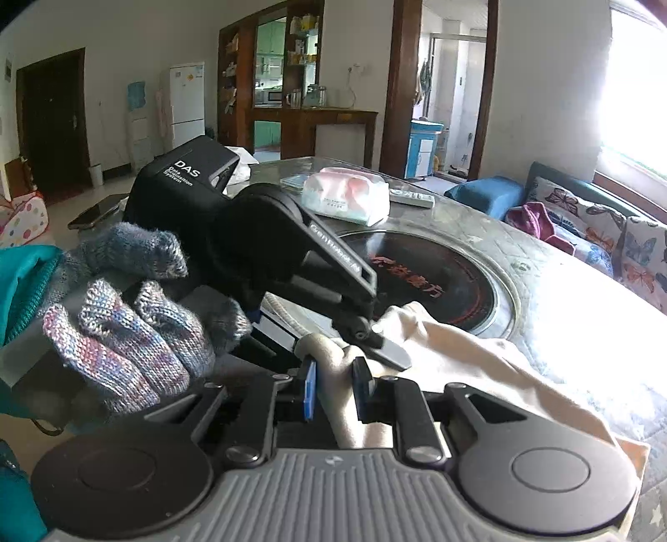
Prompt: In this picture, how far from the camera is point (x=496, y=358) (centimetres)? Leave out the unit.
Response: 21.3

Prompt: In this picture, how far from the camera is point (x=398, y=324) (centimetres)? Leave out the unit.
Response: 25.1

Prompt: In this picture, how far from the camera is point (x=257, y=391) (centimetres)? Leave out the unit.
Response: 8.8

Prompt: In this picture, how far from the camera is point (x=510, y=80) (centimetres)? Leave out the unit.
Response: 141.7

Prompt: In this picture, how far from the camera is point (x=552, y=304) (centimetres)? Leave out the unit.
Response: 32.5

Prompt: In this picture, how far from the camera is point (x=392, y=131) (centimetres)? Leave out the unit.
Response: 229.2

